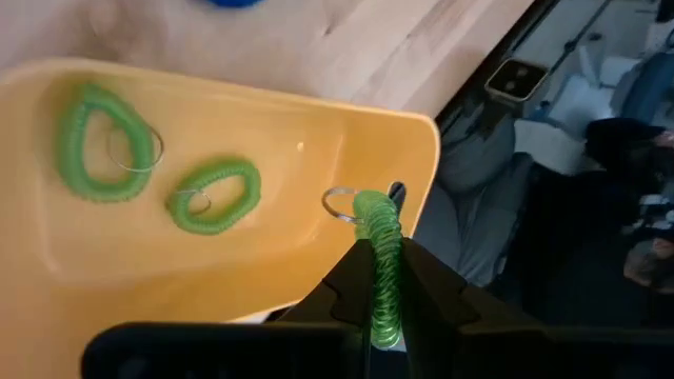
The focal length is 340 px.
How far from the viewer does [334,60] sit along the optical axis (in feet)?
0.750

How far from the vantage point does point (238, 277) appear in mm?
241

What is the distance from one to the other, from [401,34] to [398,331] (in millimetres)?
226

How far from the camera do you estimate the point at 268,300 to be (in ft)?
0.775

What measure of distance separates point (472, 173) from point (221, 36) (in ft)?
2.168

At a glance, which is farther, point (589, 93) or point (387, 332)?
point (589, 93)

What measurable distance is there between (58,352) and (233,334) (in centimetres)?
18.2

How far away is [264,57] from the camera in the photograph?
0.652 feet

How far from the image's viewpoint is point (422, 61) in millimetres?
281

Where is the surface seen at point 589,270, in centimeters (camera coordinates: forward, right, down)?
(63.9, 47.2, 14.6)

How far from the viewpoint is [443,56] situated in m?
0.294

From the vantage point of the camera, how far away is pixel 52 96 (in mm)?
144

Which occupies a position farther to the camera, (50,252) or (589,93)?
(589,93)

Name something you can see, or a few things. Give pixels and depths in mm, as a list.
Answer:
- light green keychain [383, 262]: 92 mm

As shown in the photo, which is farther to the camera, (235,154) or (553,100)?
(553,100)

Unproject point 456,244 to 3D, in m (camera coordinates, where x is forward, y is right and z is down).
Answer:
(0.737, 0.252, 0.112)

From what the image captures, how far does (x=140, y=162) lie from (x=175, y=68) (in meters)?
0.051

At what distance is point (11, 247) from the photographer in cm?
15.0
